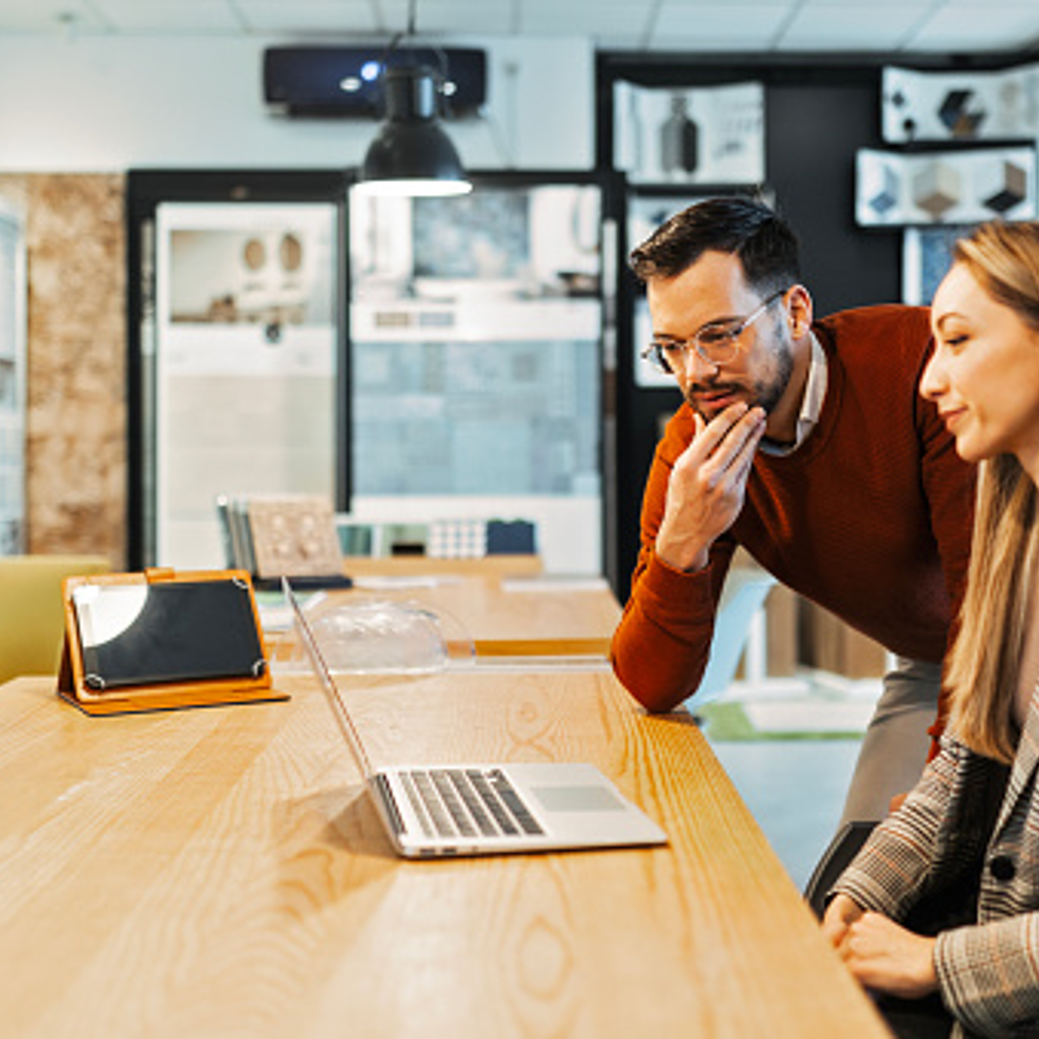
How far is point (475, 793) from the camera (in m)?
1.343
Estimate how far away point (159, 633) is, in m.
1.981
